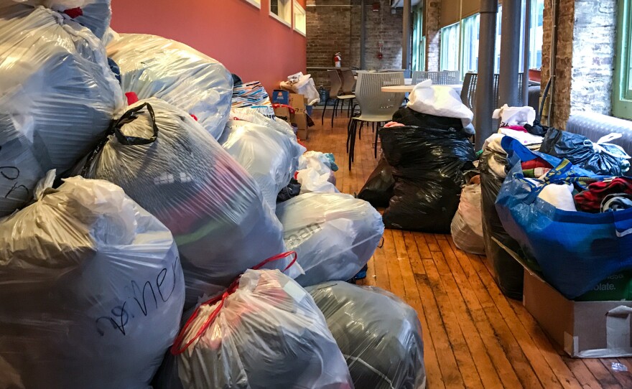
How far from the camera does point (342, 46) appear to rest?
1352cm

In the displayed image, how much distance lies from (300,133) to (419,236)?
407 cm

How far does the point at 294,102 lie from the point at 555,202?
558 cm

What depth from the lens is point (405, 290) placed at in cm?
252

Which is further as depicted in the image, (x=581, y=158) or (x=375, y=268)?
(x=375, y=268)

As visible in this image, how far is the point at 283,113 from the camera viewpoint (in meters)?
6.38

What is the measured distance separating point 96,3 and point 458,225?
2120mm

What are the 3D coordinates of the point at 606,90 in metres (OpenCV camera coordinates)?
(1.79, -0.65, 3.70)

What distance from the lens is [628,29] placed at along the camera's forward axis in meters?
3.54

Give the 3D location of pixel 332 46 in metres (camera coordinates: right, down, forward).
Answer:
(0.38, -3.34, 13.52)

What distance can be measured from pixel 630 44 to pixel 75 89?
336 centimetres

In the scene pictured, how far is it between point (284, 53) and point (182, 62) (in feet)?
22.4

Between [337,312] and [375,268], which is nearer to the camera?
[337,312]

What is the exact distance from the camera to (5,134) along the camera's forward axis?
3.50 ft

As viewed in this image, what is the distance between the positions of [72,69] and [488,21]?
11.7ft

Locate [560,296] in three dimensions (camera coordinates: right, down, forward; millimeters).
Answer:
(799, 334, 1959)

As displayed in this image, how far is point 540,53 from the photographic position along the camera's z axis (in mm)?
6145

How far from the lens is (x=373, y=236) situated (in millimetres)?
2121

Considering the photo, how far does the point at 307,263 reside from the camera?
6.11 feet

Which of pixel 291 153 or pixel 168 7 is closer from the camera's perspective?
pixel 291 153

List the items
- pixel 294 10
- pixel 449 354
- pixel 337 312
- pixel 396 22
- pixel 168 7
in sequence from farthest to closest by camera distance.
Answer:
pixel 396 22
pixel 294 10
pixel 168 7
pixel 449 354
pixel 337 312

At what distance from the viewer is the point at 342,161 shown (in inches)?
221

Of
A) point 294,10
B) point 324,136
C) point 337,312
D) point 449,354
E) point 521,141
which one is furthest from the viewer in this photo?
point 294,10
